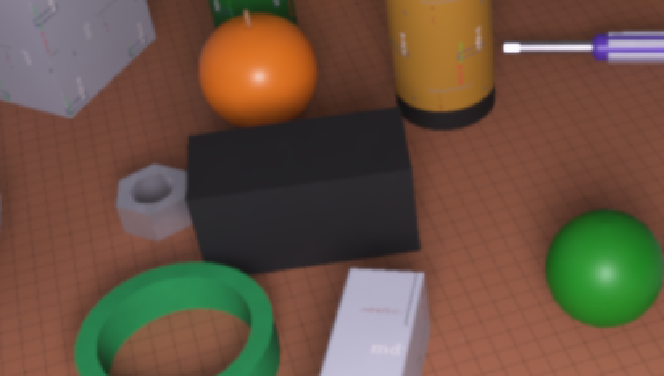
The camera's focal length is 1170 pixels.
the spot at pixel x=145, y=96 camera depth: 77.3 cm.
the spot at pixel x=627, y=309 depth (from camera): 54.4 cm.
the spot at pixel x=12, y=44 z-depth: 74.3 cm.
depth of the spot at pixel x=653, y=62: 73.2 cm.
range to the spot at pixel x=395, y=126: 62.3 cm.
the spot at pixel x=653, y=62 to the spot at pixel x=395, y=126 straight line: 20.8 cm.
